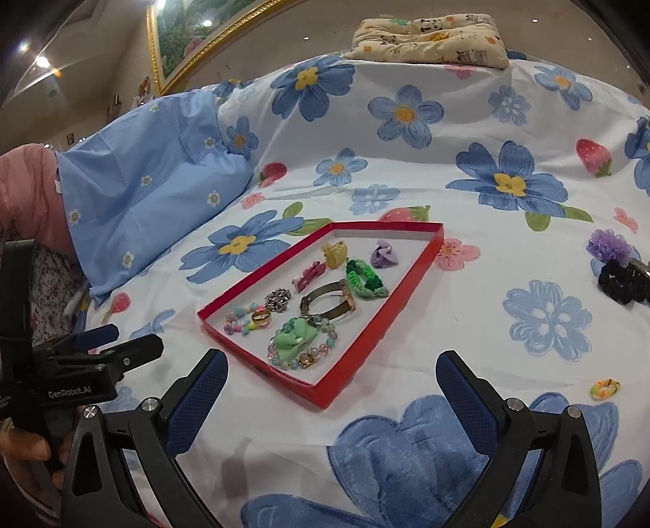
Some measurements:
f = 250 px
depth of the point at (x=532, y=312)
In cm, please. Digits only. 18.5
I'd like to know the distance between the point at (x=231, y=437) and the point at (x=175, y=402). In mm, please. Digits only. 101
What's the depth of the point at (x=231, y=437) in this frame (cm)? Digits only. 14.0
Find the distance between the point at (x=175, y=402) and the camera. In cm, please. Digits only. 6.7
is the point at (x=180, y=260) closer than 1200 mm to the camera Yes.
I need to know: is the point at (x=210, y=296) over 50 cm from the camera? No.
